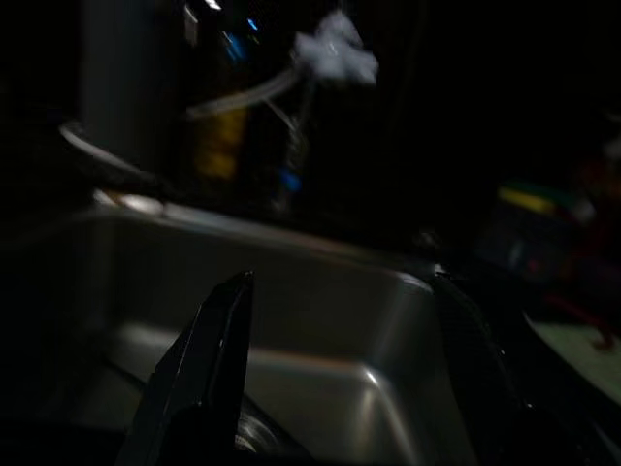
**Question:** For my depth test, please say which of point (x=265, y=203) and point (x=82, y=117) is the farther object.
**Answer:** point (x=265, y=203)

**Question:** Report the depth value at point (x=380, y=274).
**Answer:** 58.1 cm

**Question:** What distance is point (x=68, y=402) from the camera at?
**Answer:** 44.4 cm

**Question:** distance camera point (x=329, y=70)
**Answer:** 40.0 cm

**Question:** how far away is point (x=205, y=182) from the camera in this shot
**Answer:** 61.7 cm

